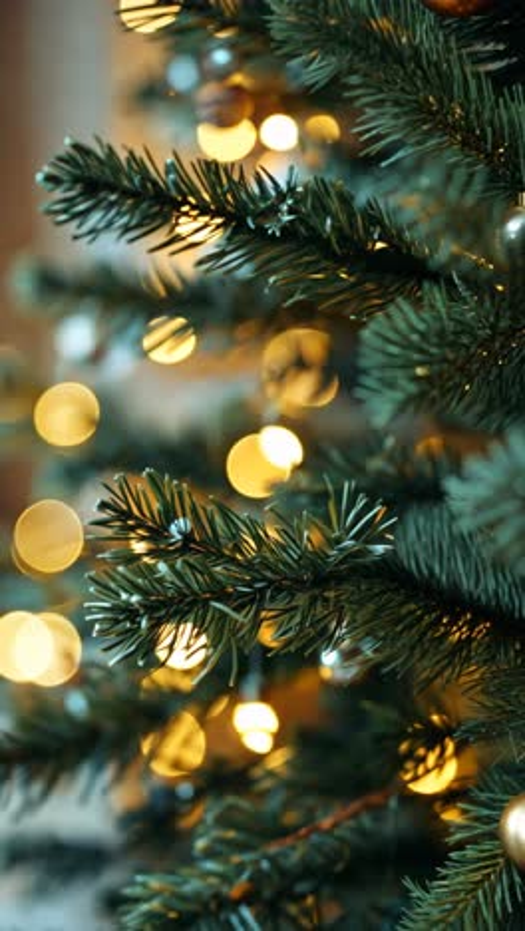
The distance between the lens and point (207,617) is 71cm.
The camera is separated from the pine branch at (241,225) by 75cm.
Along the camera's viewing axis, point (400,124) is 75cm out.
